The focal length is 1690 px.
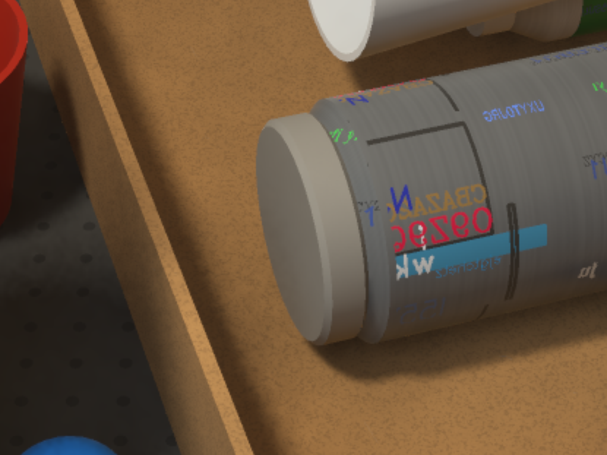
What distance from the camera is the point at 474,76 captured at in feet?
1.84

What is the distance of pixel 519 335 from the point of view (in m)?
0.59

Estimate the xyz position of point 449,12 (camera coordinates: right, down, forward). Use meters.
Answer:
(0.053, -0.078, 0.616)

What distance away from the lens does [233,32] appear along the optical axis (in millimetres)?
710

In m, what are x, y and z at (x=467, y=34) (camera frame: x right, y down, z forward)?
(0.068, -0.080, 0.712)

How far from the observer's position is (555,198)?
1.773 ft

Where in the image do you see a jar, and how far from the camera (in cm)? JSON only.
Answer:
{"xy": [477, 193], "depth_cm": 53.4}

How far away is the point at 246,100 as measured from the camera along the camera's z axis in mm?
678

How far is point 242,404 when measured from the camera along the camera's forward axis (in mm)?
562

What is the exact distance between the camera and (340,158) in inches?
21.02

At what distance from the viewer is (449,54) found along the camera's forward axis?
0.70m
